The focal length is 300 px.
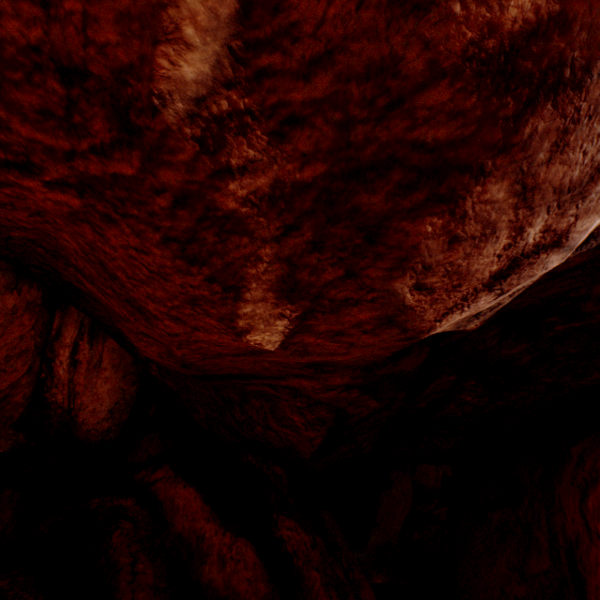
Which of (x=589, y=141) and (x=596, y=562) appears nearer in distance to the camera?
(x=589, y=141)

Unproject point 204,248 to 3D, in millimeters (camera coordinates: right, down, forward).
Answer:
(-720, -387, 2271)

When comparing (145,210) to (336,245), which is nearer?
(145,210)

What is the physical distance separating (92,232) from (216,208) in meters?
1.22

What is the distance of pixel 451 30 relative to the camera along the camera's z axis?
1538 mm

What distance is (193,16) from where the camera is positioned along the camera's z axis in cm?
138

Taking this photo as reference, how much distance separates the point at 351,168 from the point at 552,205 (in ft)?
5.74

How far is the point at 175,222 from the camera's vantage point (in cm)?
210

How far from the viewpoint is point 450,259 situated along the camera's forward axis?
254 cm

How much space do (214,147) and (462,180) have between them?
5.52ft

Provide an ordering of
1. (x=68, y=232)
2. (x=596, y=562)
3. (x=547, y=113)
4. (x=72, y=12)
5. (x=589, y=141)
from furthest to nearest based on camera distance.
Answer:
(x=596, y=562)
(x=68, y=232)
(x=589, y=141)
(x=547, y=113)
(x=72, y=12)

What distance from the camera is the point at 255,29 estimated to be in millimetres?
1486

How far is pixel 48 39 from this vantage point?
1489mm

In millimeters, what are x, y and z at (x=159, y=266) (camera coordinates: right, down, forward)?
(-1131, -269, 2422)

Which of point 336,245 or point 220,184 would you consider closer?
point 220,184

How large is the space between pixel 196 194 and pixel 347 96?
1089 mm

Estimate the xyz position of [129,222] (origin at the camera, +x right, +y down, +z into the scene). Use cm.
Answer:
(-124, -56, 218)

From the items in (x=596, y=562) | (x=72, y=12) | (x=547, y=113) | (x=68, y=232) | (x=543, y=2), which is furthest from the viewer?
(x=596, y=562)

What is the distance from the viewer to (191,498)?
5.18 meters

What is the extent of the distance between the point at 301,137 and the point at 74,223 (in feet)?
6.40

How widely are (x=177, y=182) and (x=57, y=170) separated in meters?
0.90

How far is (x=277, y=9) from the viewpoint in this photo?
146 cm

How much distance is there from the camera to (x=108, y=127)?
5.62 ft
